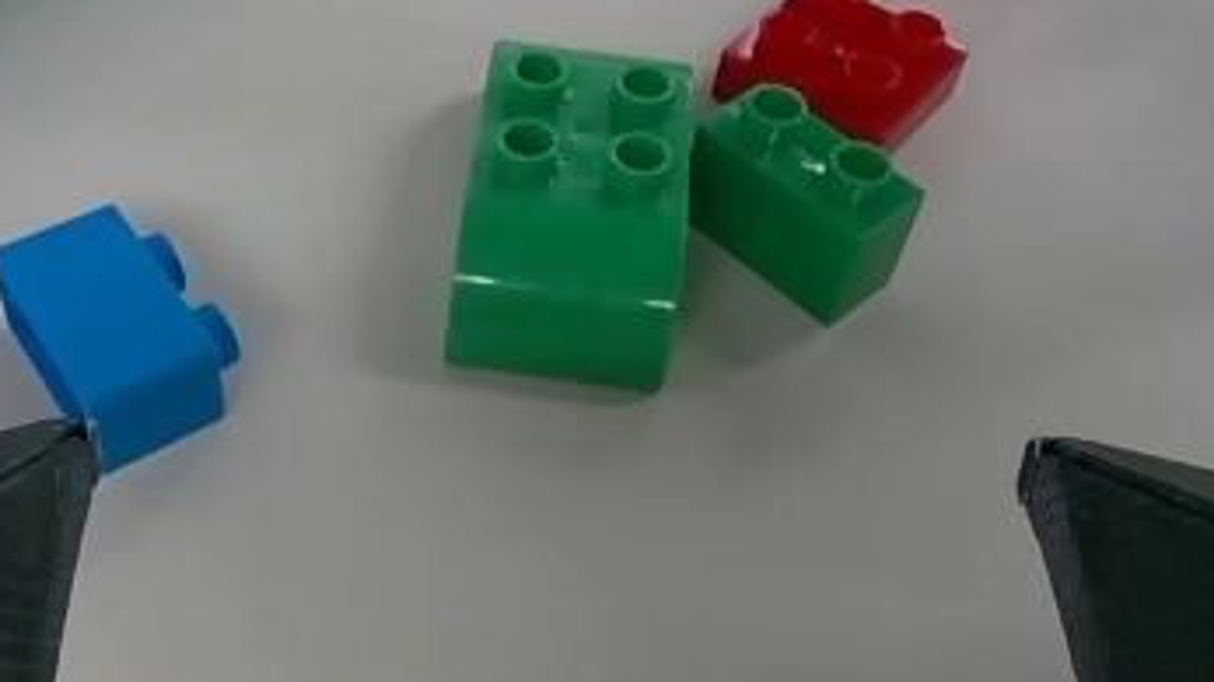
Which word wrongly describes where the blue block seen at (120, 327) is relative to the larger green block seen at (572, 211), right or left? right
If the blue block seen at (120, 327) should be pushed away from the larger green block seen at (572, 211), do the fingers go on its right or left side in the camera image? right
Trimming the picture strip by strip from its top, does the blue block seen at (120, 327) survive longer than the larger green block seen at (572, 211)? yes
